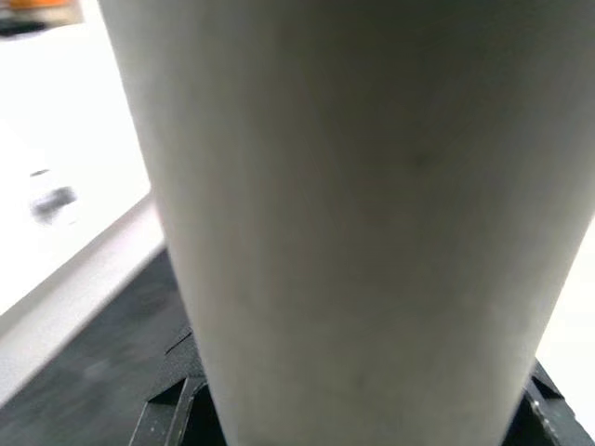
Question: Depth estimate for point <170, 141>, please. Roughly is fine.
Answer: Maybe 5 centimeters.

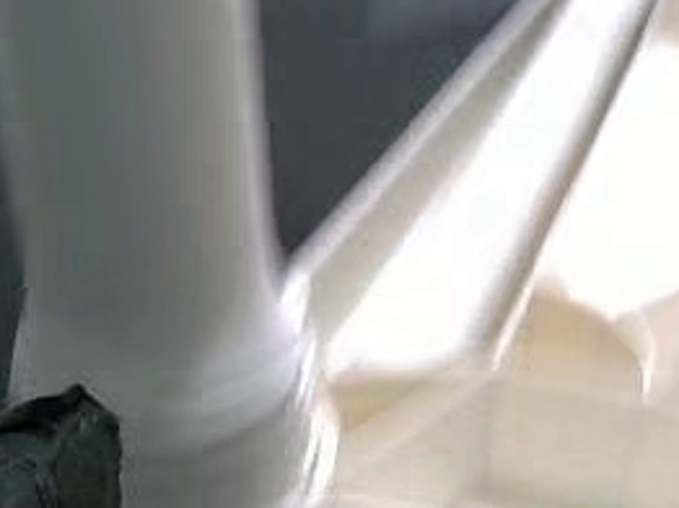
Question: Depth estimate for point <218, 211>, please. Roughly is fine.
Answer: Maybe 15 centimeters.

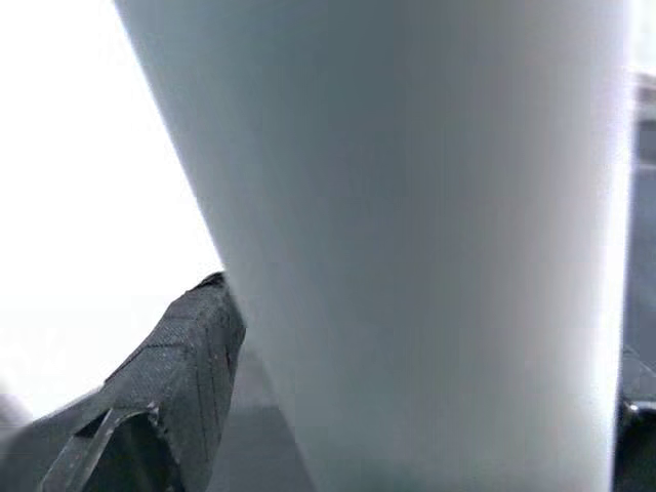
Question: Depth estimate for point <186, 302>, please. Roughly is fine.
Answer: Maybe 8 centimeters.

